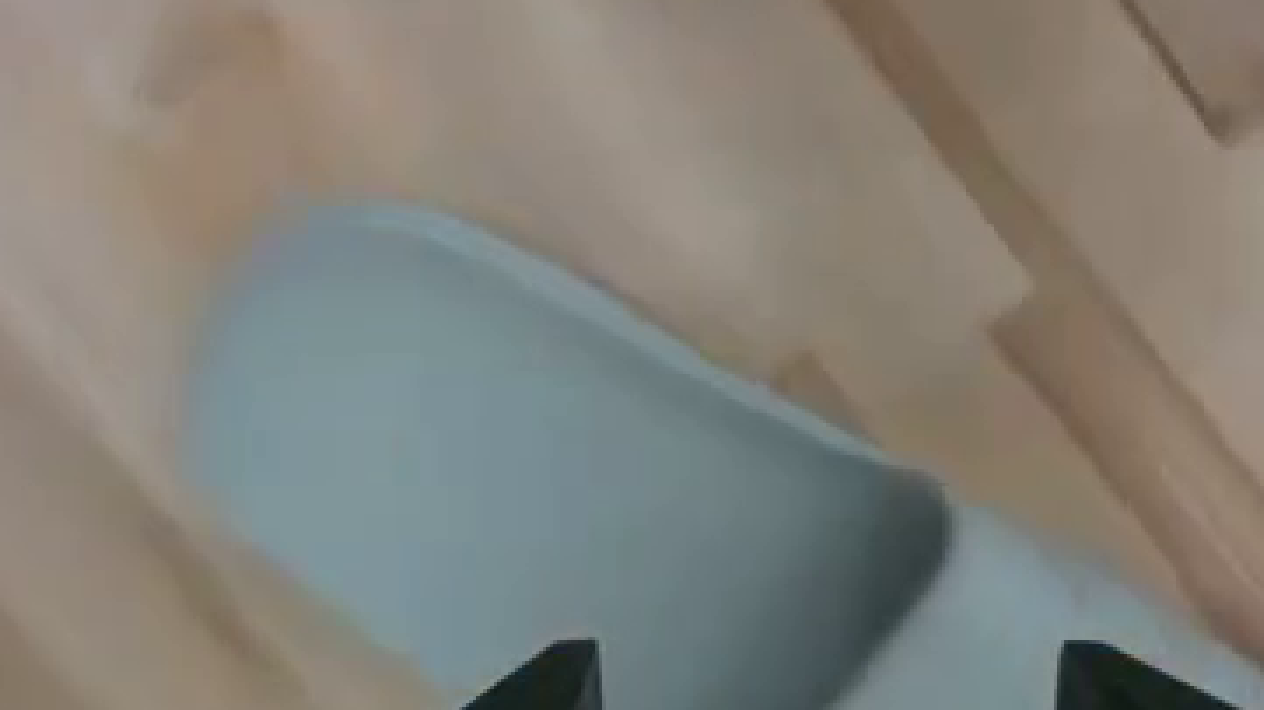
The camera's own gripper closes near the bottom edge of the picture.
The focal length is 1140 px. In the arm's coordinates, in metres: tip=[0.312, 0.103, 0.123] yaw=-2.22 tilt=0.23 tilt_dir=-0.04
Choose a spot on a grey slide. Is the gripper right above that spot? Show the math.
Grey slide: pixel (502, 470)
Where the gripper would land: (885, 480)
Error right in the image ≈ -0.081 m
Error up in the image ≈ -0.001 m
Image right, in the arm's axes = (cos(yaw), sin(yaw)) = (cos(-2.22), sin(-2.22)) = (-0.605, -0.797)
Image up, in the arm's axes = (-sin(yaw), cos(yaw)) = (0.797, -0.605)
Move = error right × image right + error up × image up = -0.081 × (-0.605, -0.797) + (-0.001) × (0.797, -0.605) = (0.048, 0.065) m
Goal = tip + move = (0.312, 0.103) + (0.048, 0.065) = (0.360, 0.168) m
Length of the move = √(0.048² + 0.065²) = 0.081 m
Lined up (within 0.02 m)? 0.081 ≥ 0.02, so no
